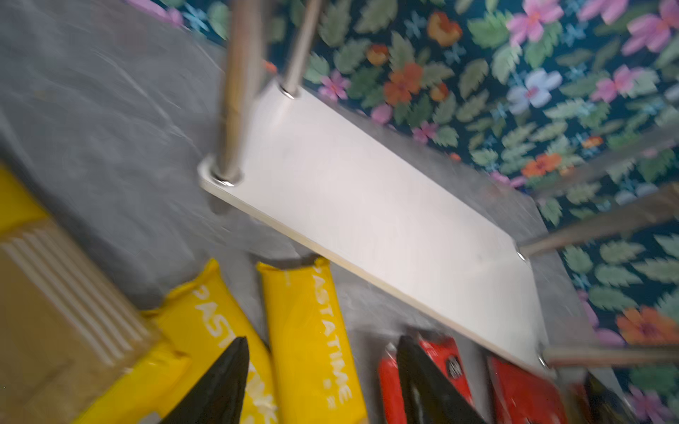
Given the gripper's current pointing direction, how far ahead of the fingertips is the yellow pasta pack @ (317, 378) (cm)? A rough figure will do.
7 cm

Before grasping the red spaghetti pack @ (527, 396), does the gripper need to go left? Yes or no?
no

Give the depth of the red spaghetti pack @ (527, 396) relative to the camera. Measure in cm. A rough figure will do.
30 cm

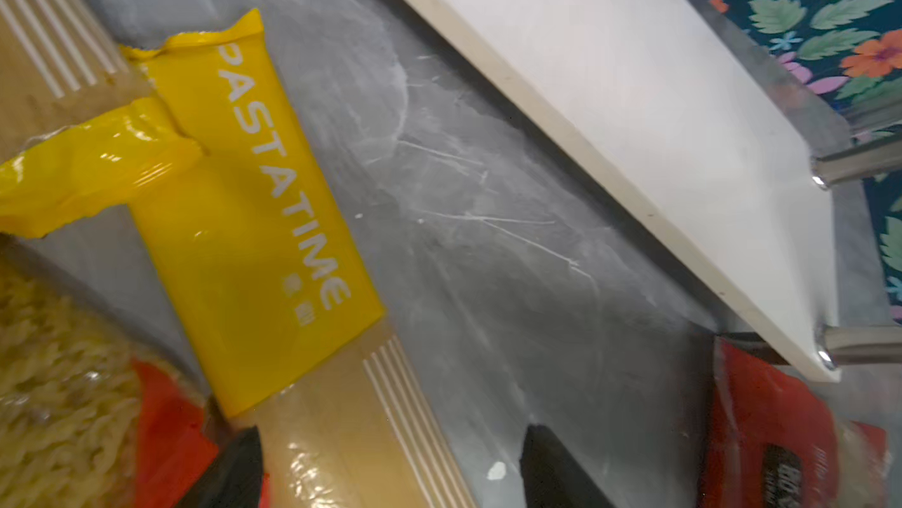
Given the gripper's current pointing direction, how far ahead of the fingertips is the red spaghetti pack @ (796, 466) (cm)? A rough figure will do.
12 cm

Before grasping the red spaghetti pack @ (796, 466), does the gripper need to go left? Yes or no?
no

